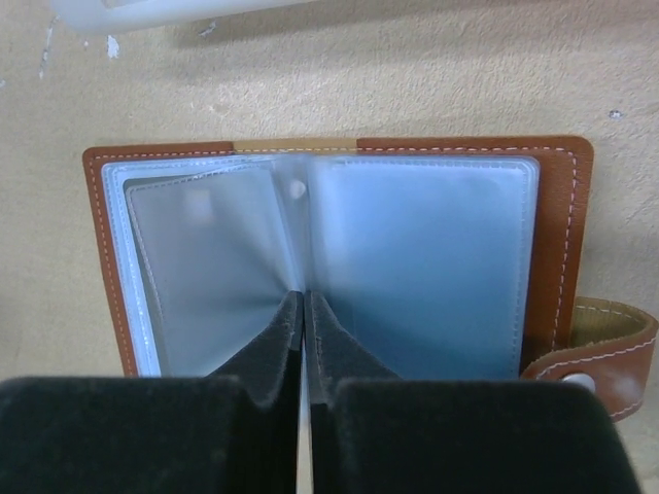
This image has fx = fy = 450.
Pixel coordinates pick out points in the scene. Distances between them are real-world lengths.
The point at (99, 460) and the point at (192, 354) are fourteen centimetres apart.
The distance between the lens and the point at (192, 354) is sixteen centimetres.
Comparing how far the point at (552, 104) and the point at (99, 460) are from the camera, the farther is the point at (552, 104).
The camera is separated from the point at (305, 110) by fourteen centimetres.
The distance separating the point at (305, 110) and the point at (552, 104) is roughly seven centimetres.
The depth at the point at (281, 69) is fourteen centimetres.
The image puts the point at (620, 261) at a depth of thirteen centimetres.
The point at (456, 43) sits twelve centimetres from the camera.
